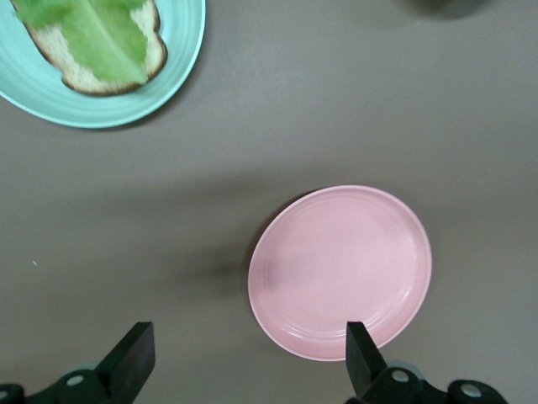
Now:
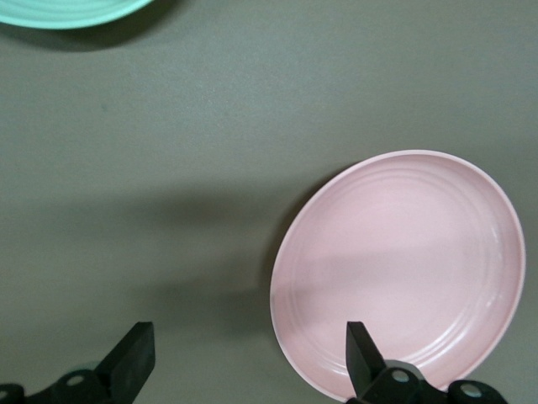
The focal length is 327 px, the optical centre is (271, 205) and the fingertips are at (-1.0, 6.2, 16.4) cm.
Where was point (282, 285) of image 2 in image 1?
[259, 261]
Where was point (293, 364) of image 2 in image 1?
[259, 321]
